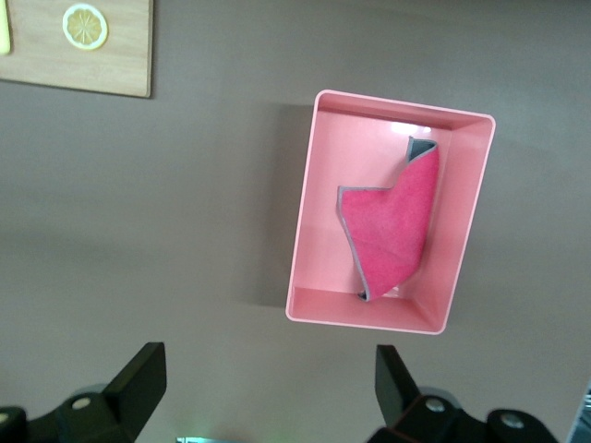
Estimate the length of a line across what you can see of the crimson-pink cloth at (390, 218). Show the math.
Actual size ≈ 14.9 cm
Edge pixels: (339, 211), (428, 224)
Apparent size = sqrt((428 - 339)^2 + (224 - 211)^2) = 90 px
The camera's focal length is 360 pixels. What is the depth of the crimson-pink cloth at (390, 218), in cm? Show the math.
Depth = focal length * actual size / apparent size = 360 * 14.9 / 90 = 59.6 cm
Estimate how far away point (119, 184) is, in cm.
55.9
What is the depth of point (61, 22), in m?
0.49
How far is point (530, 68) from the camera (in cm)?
54.8
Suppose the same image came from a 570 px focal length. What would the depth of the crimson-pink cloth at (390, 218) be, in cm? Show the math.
Depth = focal length * actual size / apparent size = 570 * 14.9 / 90 = 94.4 cm
